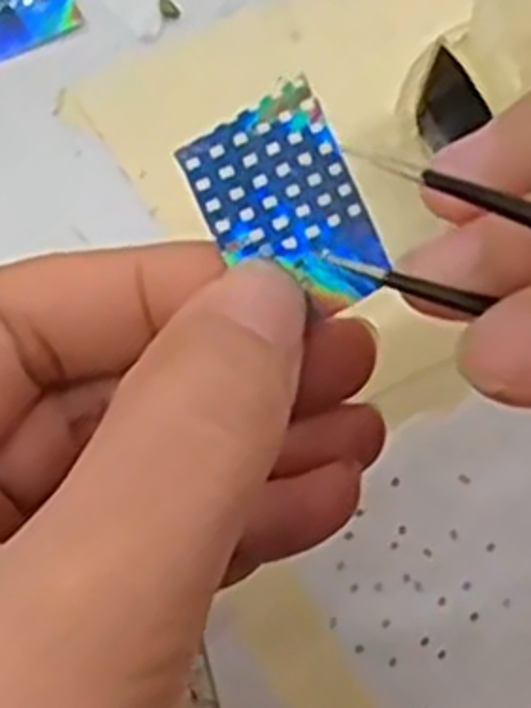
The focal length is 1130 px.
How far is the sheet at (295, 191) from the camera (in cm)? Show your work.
Endpoints: (263, 95), (365, 299)
Actual size ≈ 3.0 cm
Apparent size = √((365 - 263)² + (299 - 95)²) = 228 px
Distance = focal length × actual size / apparent size = 1130 × 3.0 / 228 = 14.9 cm
